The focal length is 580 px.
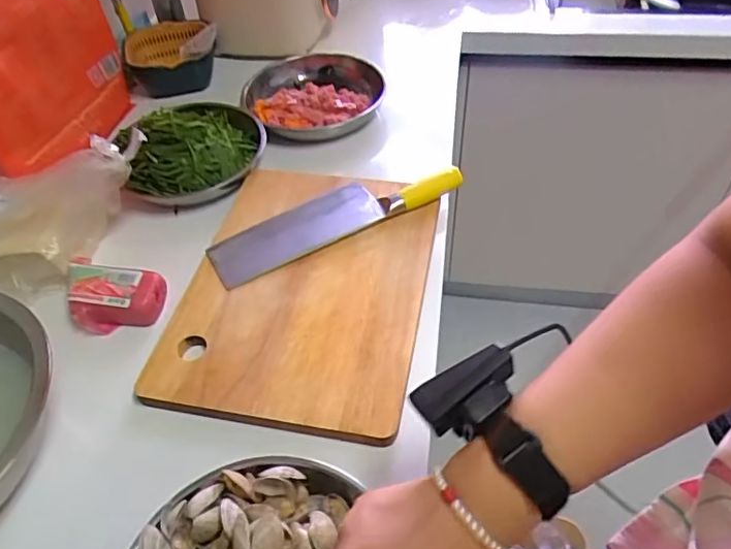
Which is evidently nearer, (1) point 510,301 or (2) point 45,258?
(2) point 45,258

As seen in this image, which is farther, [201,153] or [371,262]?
[201,153]

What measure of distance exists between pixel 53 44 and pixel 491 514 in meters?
0.774

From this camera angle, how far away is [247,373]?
55.2 centimetres

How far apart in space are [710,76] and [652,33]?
14.9cm

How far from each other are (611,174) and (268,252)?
3.196 feet

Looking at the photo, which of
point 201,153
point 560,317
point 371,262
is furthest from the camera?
point 560,317

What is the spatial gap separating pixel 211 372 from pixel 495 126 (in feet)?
2.797

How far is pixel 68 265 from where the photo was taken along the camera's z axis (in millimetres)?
634

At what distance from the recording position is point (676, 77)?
1127 millimetres

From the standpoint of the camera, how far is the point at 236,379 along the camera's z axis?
0.551m

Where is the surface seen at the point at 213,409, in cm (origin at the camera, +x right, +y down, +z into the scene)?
(-14.1, 12.5, 53.1)

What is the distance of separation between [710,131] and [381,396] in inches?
42.54

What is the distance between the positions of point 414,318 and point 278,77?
1.768ft

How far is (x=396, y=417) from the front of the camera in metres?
0.524

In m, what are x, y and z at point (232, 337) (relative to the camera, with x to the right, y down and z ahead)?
(-0.136, 0.065, 0.589)

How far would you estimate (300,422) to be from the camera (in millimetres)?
519

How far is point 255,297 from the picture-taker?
62.0cm

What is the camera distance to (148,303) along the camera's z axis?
1.996 ft

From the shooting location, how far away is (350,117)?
2.800 feet

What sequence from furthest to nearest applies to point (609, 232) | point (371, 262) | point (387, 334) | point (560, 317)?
point (560, 317), point (609, 232), point (371, 262), point (387, 334)

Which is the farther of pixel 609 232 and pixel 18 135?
pixel 609 232

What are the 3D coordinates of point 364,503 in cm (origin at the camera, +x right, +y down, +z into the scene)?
(0.0, 14.7, 36.9)
